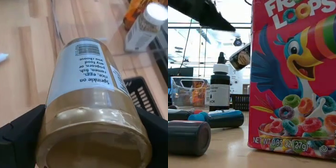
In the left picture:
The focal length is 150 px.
How far should you strafe to line up with the jar at pixel (86, 79)?
Answer: 0.5 centimeters to the left
Where is the jar at pixel (86, 79) vertically relative to where my hand is pointing, in the wrist camera image?
Answer: 2.9 centimeters up
